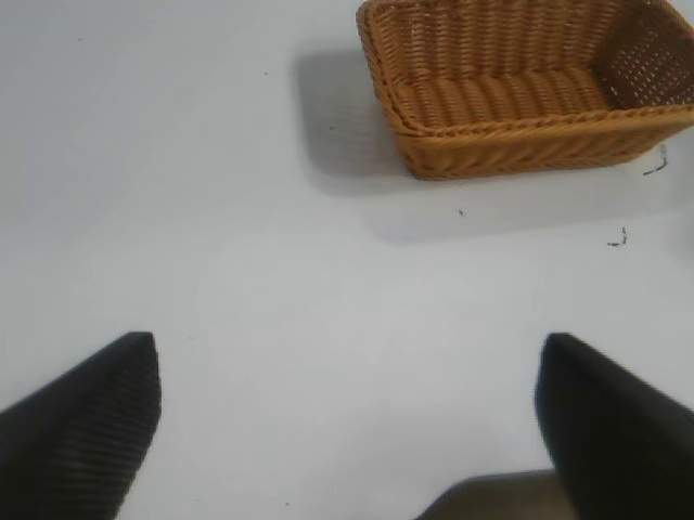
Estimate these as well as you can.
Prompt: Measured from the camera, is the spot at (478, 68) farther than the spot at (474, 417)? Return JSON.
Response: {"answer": true}

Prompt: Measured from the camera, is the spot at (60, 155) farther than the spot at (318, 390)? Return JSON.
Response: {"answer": true}

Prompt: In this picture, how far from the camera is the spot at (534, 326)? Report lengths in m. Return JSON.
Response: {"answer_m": 0.381}

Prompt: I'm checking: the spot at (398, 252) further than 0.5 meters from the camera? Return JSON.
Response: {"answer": false}

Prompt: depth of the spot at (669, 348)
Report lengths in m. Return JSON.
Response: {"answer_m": 0.374}

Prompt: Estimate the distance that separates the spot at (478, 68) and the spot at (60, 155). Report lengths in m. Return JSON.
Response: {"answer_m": 0.375}

